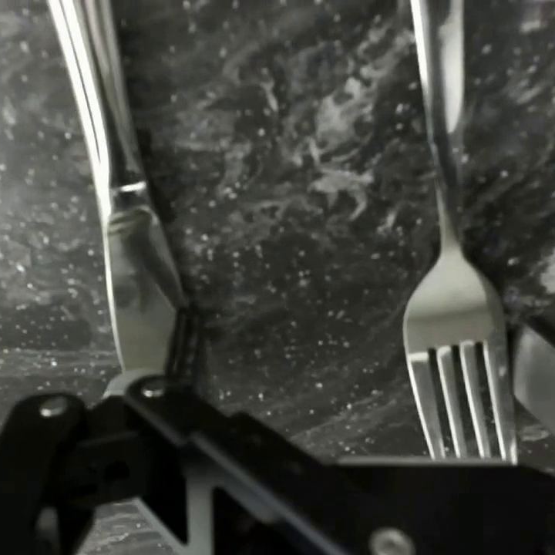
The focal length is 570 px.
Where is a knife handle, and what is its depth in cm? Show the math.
Location: (120, 159)
Endpoints: (78, 111), (127, 100)
Apparent size = sqrt((127 - 78)^2 + (111 - 100)^2) = 50 px
Actual size: about 1.1 cm
Depth = focal length * actual size / apparent size = 570 * 1.1 / 50 = 12.5 cm
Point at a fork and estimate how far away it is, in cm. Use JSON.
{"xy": [452, 317], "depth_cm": 14.9}
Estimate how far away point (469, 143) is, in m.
0.130
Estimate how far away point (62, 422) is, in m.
0.103
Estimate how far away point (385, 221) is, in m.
0.141
